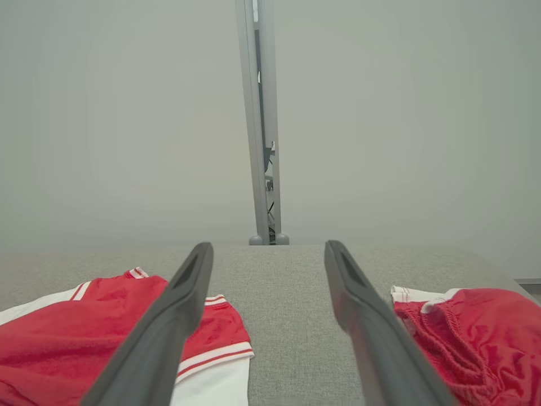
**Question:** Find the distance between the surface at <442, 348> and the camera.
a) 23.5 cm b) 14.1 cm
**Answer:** a

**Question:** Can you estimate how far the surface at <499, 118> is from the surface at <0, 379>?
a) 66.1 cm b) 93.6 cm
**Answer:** b

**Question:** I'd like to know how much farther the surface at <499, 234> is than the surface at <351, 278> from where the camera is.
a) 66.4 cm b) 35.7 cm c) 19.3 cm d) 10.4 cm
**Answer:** a

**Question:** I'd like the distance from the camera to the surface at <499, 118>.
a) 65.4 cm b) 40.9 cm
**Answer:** a

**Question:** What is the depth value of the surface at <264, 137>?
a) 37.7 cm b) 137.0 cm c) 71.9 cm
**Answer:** c

